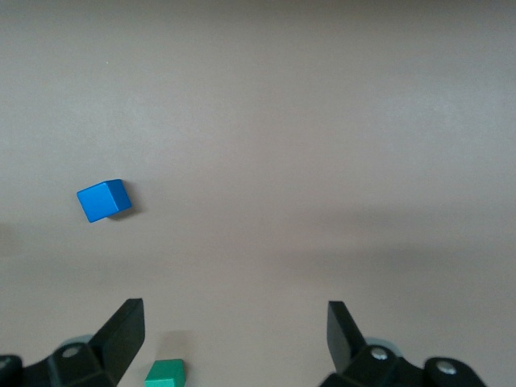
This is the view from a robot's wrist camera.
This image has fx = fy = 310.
Prompt: How far are the blue block located at (105, 199) and the green cube located at (167, 372) from each other? Tell me briefly.
Response: Close to 30.2 centimeters.

Prompt: Can you estimate how wide the blue block located at (105, 199) actually is? Tell me briefly.
Response: About 6.5 centimeters, judging by the image.

Prompt: what depth is the green cube located at (167, 372) at
Tell me briefly.
Response: Its depth is about 51.1 centimeters.

Prompt: So how far away from us is the blue block located at (105, 199) in this picture? Tell me briefly.
Response: 45.5 centimeters from the camera.

